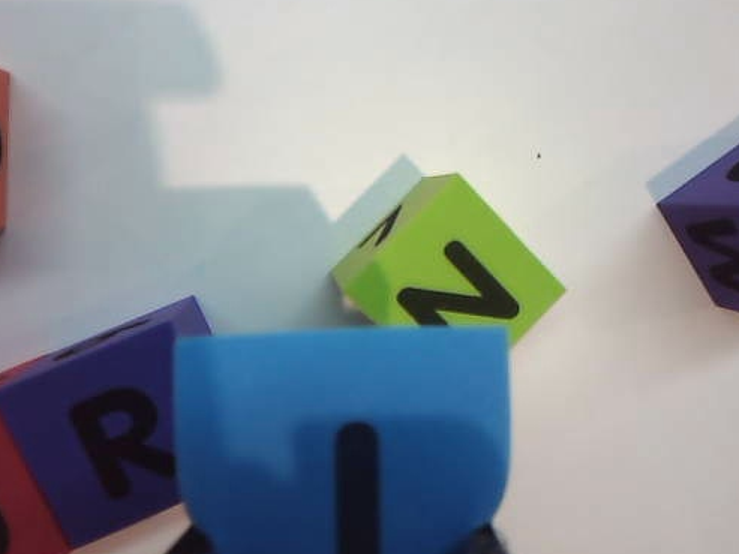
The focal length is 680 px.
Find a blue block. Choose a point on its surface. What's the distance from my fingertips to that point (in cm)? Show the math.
Where the fingertips would meet: pixel (343, 539), depth ~ 9.5 cm
Blue block: pixel (342, 452), depth ~ 9.9 cm
Forward = object depth - fingertip depth = 9.9 - 9.5 = 0.4 cm
Right of the fingertips ~ -0.1 cm
Down from the fingertips ~ -1.1 cm
Straight-line distance = sqrt(forward**2 + right**2 + down**2) = sqrt(0.4**2 + (-0.1)**2 + (-1.1)**2) = 1.2 cm
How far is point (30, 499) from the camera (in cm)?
18.8
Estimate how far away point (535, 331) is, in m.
0.264
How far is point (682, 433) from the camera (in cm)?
28.0
